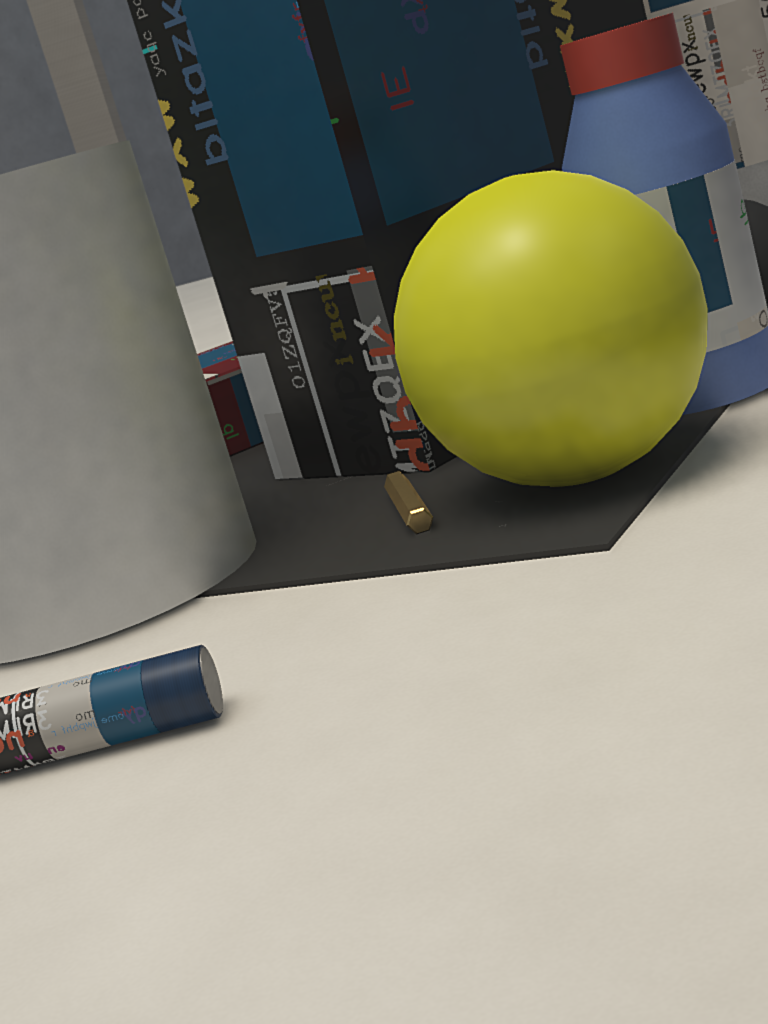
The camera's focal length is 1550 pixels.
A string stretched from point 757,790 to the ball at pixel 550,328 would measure 14.4 cm.
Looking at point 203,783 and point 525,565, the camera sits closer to point 203,783.
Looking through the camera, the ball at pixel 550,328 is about 33.2 cm away.
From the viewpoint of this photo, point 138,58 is 425.1 cm away.
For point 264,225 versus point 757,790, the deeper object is point 264,225.
